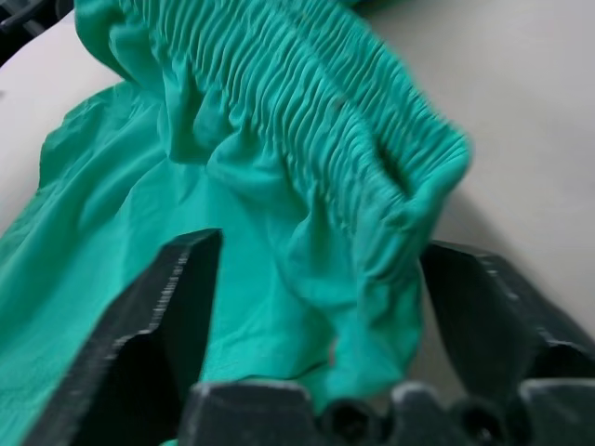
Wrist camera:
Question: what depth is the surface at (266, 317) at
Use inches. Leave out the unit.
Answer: 5.4

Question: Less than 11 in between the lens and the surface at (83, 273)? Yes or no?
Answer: Yes.

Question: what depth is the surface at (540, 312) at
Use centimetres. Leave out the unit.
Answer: 6.3

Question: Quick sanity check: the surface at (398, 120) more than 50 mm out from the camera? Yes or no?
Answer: Yes.

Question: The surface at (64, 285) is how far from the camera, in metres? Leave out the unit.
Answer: 0.213

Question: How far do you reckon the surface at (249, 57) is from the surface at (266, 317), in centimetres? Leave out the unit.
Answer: 8.9

